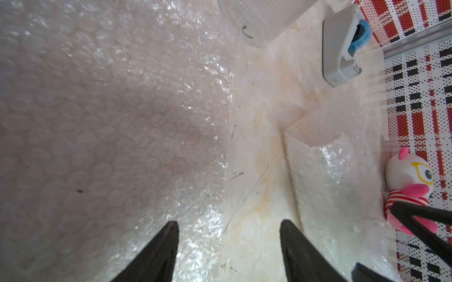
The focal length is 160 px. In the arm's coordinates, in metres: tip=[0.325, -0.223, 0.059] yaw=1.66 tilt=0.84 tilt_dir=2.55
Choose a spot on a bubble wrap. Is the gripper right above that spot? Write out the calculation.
Bubble wrap: at (116, 73)
Where the gripper would land: (196, 211)
Offset right in the image ≈ -0.061 m
Offset up in the image ≈ 0.094 m
Image right, in the arm's axes = (cos(yaw), sin(yaw)) = (cos(1.66), sin(1.66)) = (-0.089, 0.996)
Image up, in the arm's axes = (-sin(yaw), cos(yaw)) = (-0.996, -0.089)
Move = offset right × image right + offset up × image up = -0.061 × (-0.089, 0.996) + 0.094 × (-0.996, -0.089) = (-0.088, -0.069) m
Goal = tip + move = (0.325, -0.223) + (-0.088, -0.069) = (0.237, -0.292) m
Length of the move = √((-0.088)² + (-0.069)²) = 0.112 m
Lined up (within 0.02 m)? 0.112 ≥ 0.02, so no
